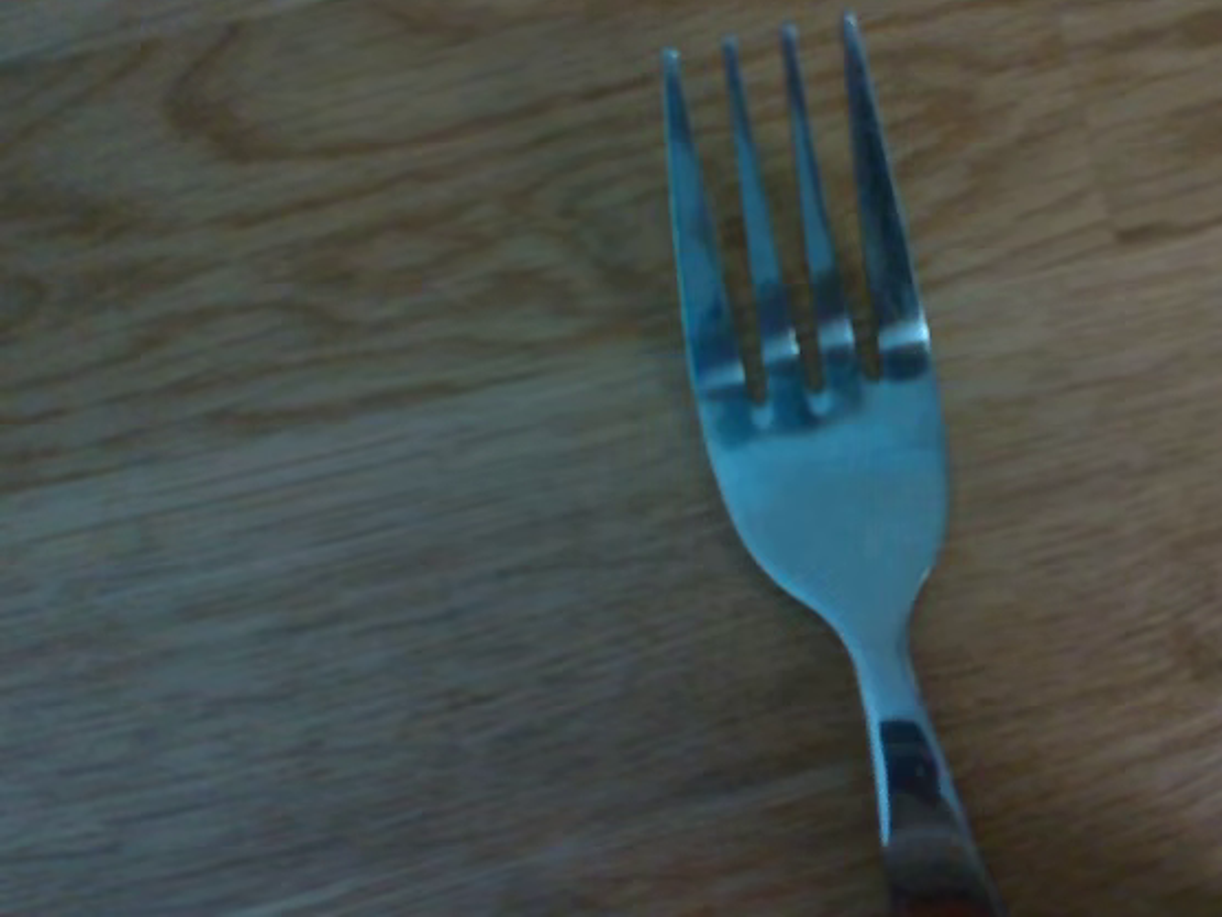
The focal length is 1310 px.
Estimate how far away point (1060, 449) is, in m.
0.149
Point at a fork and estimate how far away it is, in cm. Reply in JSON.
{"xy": [831, 467], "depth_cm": 14.5}
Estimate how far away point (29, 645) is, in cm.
14.4
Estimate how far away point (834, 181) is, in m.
0.153
